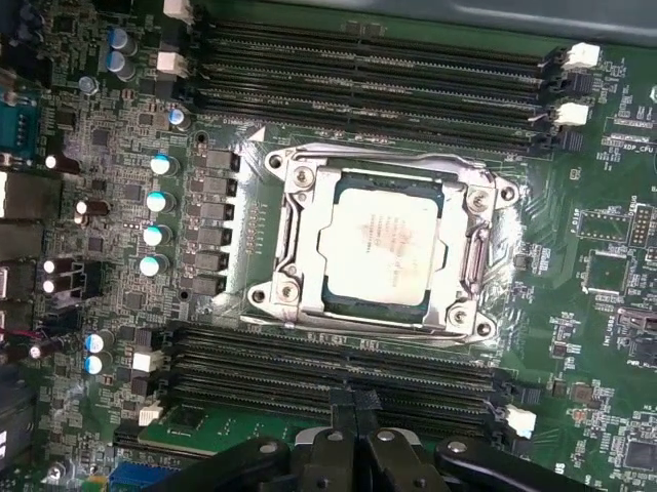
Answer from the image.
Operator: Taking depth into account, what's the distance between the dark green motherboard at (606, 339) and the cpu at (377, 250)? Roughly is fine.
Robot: My estimate is 10 cm.
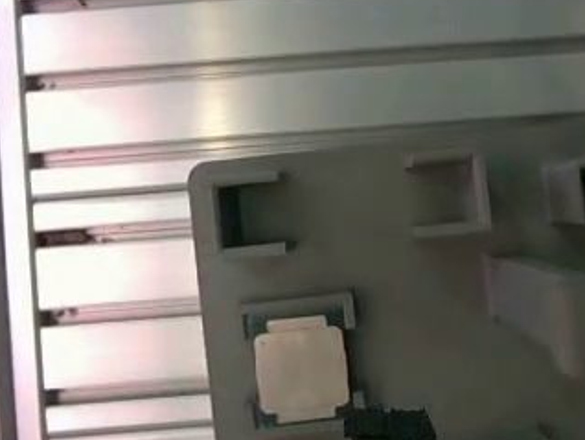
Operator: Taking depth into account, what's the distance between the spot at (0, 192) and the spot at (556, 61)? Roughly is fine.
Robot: My estimate is 29 cm.
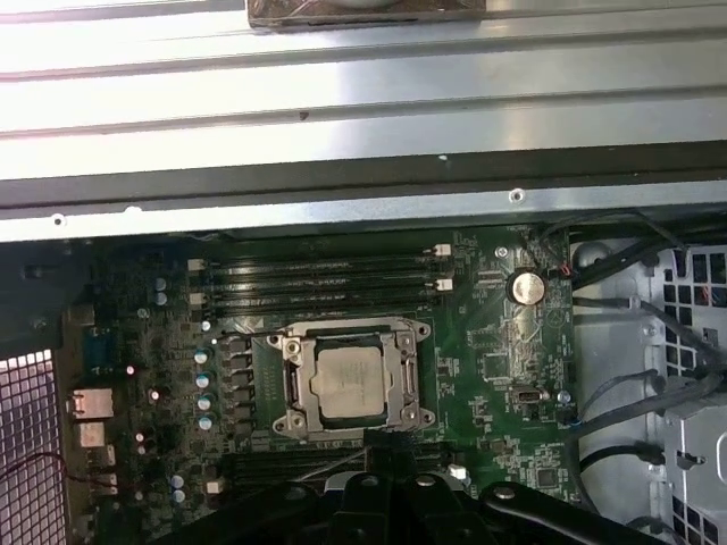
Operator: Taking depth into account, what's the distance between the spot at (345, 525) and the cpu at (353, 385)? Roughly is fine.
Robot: My estimate is 19 cm.
